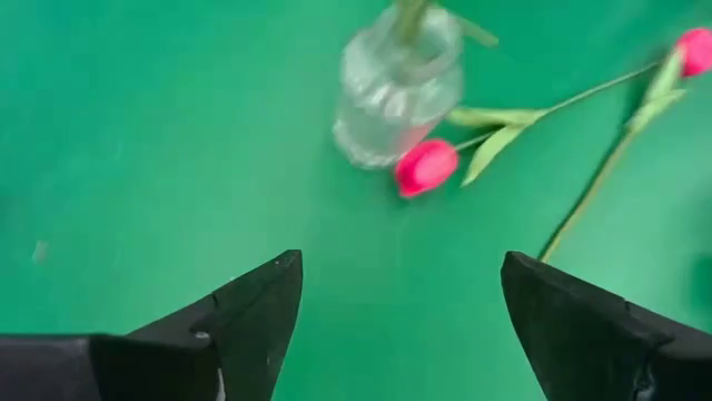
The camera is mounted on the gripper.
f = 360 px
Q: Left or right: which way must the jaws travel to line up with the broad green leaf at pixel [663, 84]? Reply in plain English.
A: Horizontally, the broad green leaf at pixel [663, 84] is offset from the gripper to the right.
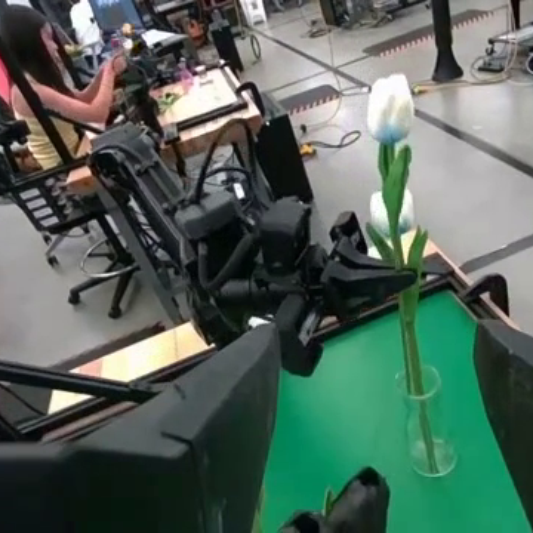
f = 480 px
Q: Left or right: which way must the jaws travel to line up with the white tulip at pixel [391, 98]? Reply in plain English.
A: Horizontally, the white tulip at pixel [391, 98] is offset from the gripper to the right.
